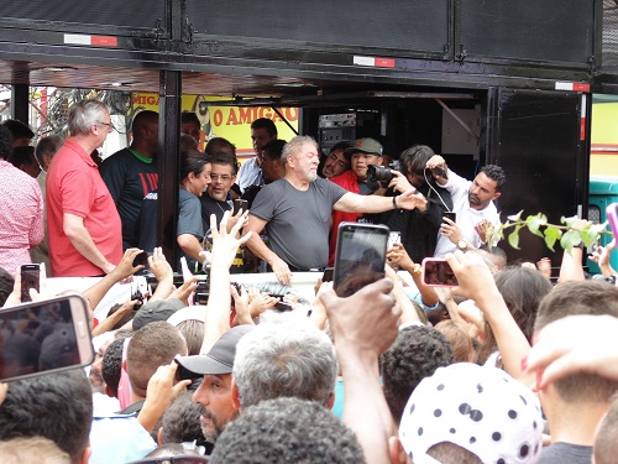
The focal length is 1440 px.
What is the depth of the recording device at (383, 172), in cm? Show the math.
Opposite edges: (367, 176), (399, 170)
Physical span ≈ 19.7 cm
Apparent span = √((399 - 367)² + (176 - 170)²) = 33 px
Depth = focal length · physical span / apparent span = 1440 · 19.7 / 33 = 859.6 cm
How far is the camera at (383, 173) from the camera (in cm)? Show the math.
Opposite edges: (367, 174), (400, 168)
Physical span ≈ 20.3 cm
Apparent span = √((400 - 367)² + (174 - 168)²) = 34 px
Depth = focal length · physical span / apparent span = 1440 · 20.3 / 34 = 859.8 cm
